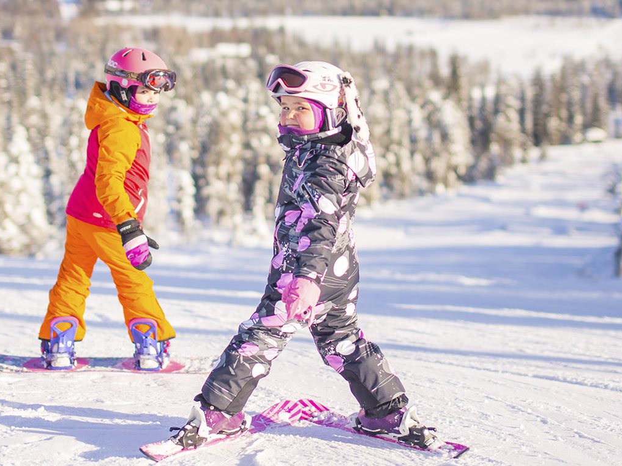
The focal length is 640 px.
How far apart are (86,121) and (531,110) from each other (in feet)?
260

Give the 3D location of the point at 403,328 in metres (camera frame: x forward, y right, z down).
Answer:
(6.67, 0.94, 0.99)

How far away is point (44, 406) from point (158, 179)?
128 ft

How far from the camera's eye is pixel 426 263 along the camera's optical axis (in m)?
22.9

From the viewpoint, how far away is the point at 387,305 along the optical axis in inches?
326

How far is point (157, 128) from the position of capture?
4787cm

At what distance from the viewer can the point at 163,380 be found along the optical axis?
4071 millimetres

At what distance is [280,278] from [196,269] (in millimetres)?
9893

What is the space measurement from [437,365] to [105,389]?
99.4 inches

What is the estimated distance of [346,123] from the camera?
300cm

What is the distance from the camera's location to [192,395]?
384 cm

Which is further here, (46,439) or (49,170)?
(49,170)

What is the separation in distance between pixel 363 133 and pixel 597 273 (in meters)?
22.0

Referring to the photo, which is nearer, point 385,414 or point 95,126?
point 385,414

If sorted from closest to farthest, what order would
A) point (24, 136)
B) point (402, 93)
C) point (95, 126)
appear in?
1. point (95, 126)
2. point (24, 136)
3. point (402, 93)

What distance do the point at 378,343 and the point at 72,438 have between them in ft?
10.9

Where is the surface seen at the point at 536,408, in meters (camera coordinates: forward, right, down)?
(3.86, 1.32, 1.03)

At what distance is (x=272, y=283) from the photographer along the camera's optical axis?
119 inches

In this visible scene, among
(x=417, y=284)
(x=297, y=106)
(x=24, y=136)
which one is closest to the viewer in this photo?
(x=297, y=106)

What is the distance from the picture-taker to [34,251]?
88.6 ft

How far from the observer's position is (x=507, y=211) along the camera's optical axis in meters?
48.9

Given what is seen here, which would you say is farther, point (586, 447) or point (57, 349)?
point (57, 349)

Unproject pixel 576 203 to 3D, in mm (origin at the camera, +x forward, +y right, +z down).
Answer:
(52858, 21064, -2323)
